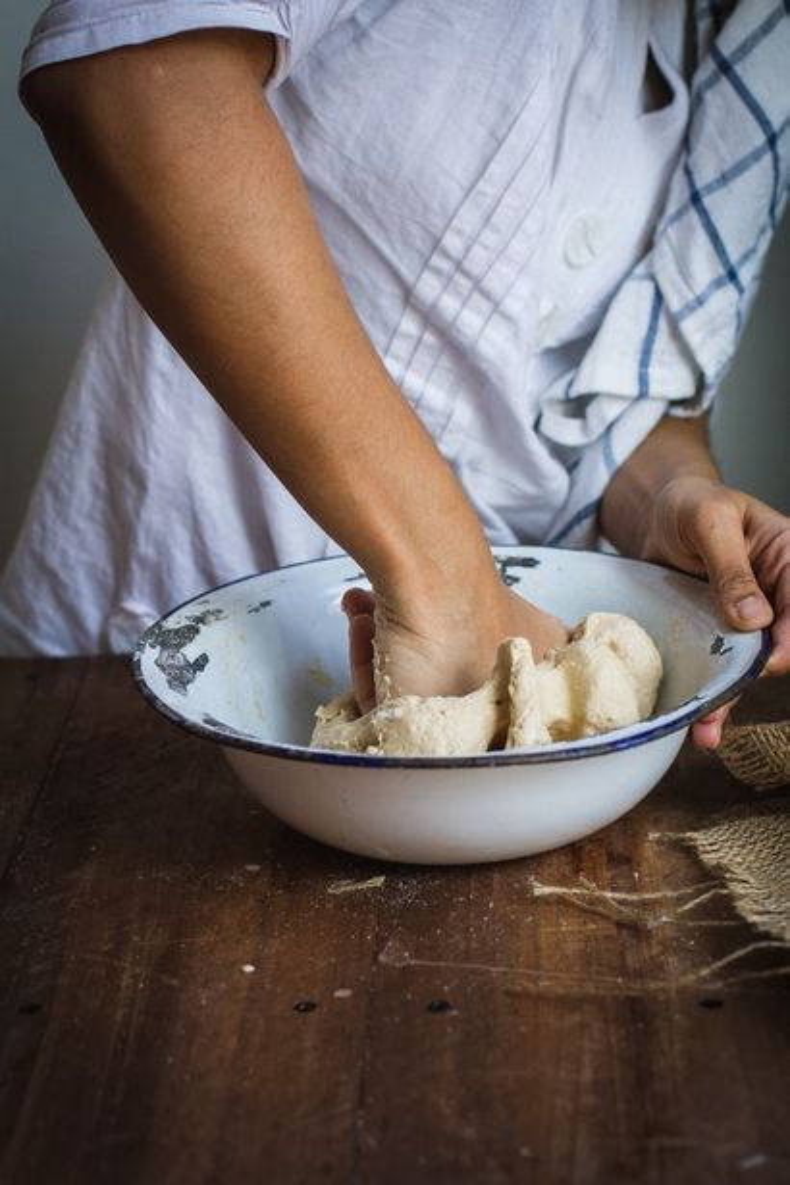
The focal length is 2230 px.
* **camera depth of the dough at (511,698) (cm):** 111.1
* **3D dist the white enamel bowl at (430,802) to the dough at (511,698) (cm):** 7.5
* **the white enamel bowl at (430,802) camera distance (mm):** 1070
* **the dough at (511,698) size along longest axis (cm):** 18.0
